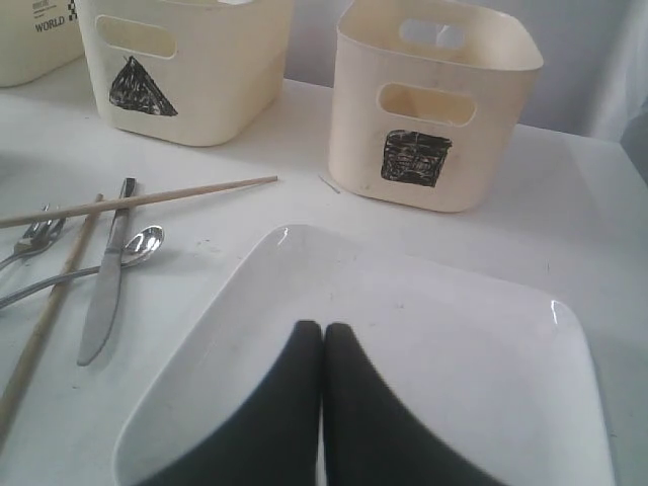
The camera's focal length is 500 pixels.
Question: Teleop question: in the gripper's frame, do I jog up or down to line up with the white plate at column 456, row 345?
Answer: You'd move down.

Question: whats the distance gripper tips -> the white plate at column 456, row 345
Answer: 243 mm in a straight line.

